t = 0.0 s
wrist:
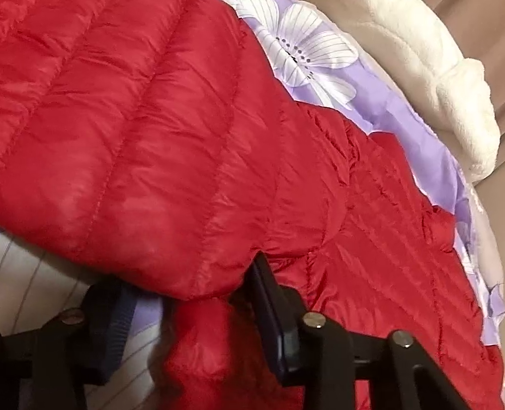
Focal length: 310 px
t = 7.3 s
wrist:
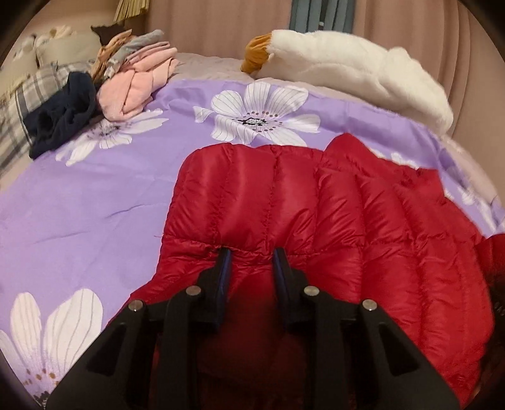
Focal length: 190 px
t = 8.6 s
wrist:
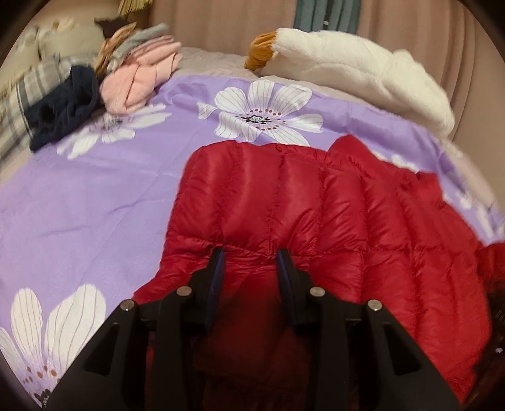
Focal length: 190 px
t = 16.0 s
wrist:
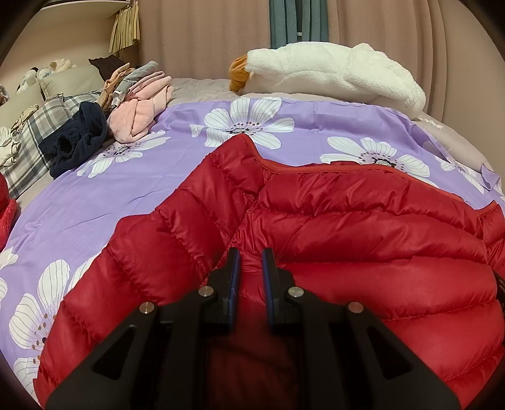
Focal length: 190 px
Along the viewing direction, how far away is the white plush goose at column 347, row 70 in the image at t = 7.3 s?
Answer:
30.2 centimetres
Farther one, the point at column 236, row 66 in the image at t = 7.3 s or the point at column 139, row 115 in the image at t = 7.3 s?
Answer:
the point at column 236, row 66 in the image at t = 7.3 s
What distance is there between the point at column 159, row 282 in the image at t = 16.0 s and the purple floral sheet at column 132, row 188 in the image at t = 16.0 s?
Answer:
21.2 centimetres
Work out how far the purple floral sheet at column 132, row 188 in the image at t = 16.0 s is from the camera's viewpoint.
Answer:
24.1 centimetres
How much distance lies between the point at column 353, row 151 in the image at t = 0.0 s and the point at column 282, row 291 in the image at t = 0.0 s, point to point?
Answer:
15.2 centimetres
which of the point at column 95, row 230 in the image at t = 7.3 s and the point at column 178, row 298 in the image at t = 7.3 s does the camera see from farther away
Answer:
the point at column 95, row 230 in the image at t = 7.3 s
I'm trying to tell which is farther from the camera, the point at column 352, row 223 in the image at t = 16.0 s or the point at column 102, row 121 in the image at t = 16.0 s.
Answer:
the point at column 102, row 121 in the image at t = 16.0 s
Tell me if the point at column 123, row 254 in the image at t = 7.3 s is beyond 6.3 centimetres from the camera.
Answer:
yes
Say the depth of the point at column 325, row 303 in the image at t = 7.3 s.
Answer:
6.6 centimetres
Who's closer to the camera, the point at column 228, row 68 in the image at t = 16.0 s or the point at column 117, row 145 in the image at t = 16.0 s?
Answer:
the point at column 117, row 145 in the image at t = 16.0 s
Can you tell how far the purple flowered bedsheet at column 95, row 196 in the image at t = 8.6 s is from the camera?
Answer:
15.5 centimetres
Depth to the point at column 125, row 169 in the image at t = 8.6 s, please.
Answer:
18.8 centimetres
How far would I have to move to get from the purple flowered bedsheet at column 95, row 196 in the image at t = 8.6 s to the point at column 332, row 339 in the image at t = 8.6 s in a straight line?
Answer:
22.6 centimetres
